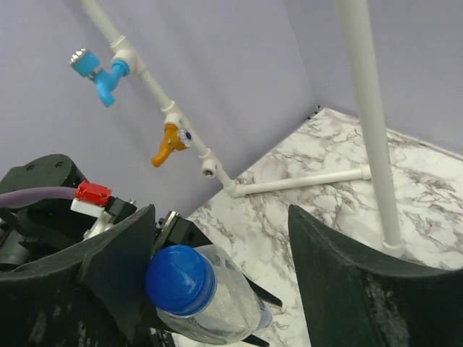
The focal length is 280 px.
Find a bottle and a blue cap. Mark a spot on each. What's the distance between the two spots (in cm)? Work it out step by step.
Bottle: at (201, 296), depth ~ 12.6 cm
Blue cap: at (181, 276), depth ~ 12.6 cm
Gap in the image plane ~ 1.3 cm
Depth gap = 12.6 - 12.6 = 0.0 cm
Distance = sqrt(gap in the image plane**2 + depth gap**2) = sqrt(1.3**2 + 0.0**2) = 1.3 cm
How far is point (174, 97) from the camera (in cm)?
69.5
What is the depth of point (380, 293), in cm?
5.1
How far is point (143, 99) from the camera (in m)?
0.661
